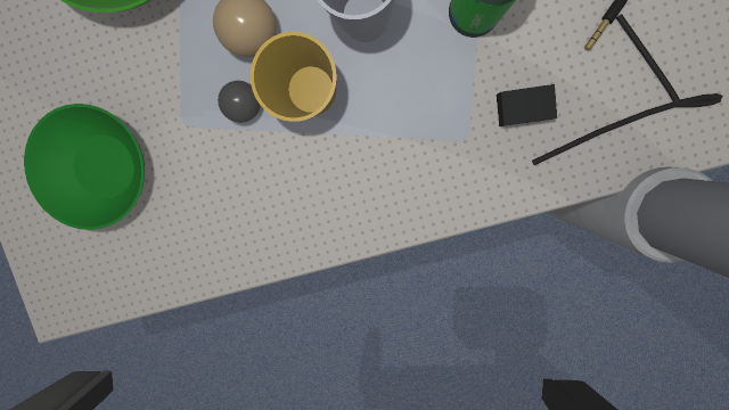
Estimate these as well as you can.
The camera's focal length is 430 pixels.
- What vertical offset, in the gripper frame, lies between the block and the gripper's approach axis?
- up: 8.0 cm
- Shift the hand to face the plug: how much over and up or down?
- right: 22.1 cm, then up: 15.6 cm
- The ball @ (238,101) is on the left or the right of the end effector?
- left
